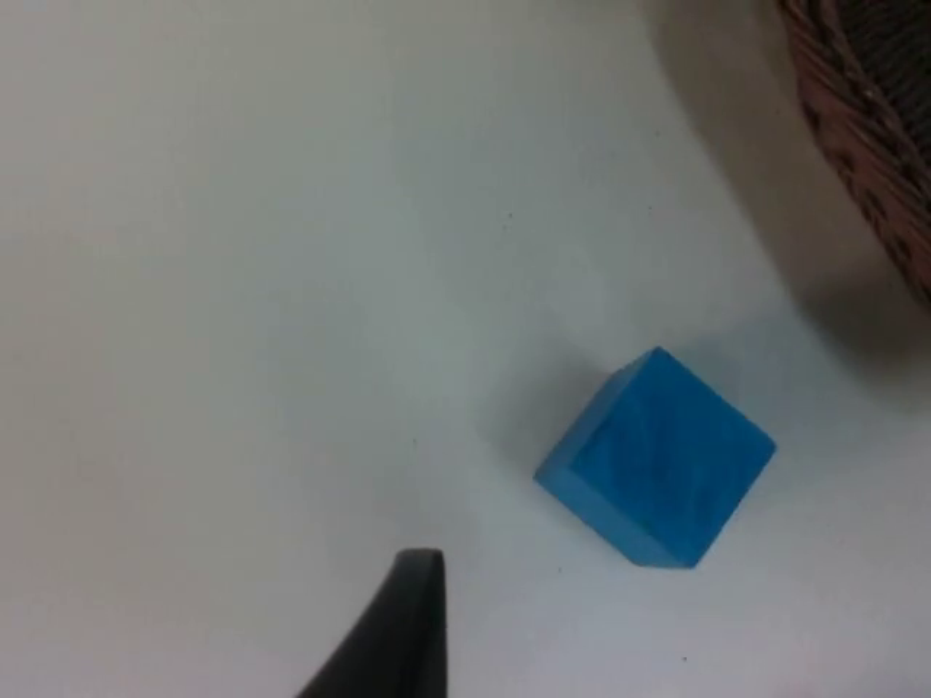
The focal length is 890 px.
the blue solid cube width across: 0.062 m
